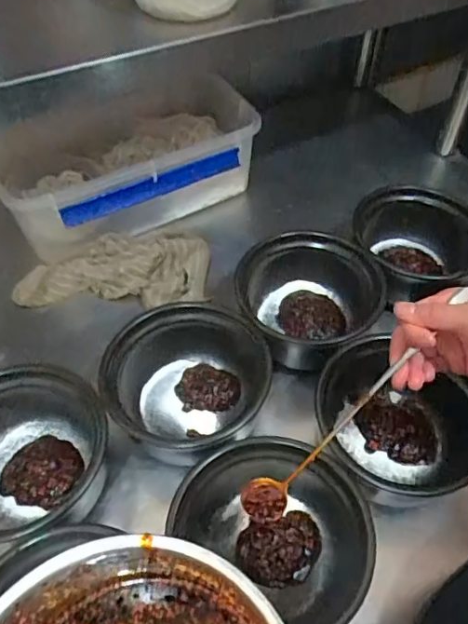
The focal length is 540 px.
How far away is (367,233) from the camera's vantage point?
0.754 metres

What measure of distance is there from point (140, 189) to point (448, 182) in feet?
1.890

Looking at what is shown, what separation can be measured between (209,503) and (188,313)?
0.201 metres

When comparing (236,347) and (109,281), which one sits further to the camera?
(109,281)

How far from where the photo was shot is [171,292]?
2.311 feet

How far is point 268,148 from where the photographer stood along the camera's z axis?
85.9 centimetres

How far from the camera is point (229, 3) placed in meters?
0.595

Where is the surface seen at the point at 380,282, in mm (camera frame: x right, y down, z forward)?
(175, -35, 636)

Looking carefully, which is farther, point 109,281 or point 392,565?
point 109,281

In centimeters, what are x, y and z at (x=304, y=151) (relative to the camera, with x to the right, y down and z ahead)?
(12.1, -27.3, 91.3)

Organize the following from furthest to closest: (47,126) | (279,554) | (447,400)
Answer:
(47,126) → (447,400) → (279,554)

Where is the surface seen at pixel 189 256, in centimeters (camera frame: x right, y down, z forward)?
(-6.2, -7.8, 76.0)

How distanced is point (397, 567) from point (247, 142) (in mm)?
570

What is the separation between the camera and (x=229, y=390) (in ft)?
2.003

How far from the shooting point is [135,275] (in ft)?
2.338

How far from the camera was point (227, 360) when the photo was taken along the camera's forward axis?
0.618 metres

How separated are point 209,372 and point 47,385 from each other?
0.175m

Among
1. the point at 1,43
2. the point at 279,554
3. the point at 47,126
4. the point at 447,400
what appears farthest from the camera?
the point at 47,126

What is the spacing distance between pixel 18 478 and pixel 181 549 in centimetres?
32.7

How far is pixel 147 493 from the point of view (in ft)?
1.865

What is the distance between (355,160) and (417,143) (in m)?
0.120

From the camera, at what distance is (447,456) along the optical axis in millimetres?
560

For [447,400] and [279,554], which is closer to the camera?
[279,554]
